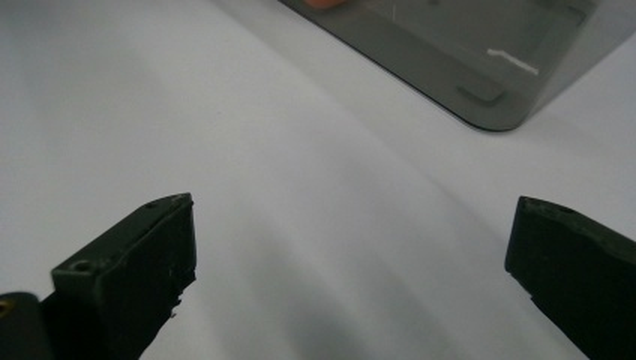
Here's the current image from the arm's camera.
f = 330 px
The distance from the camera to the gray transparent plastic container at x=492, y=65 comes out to 20cm.
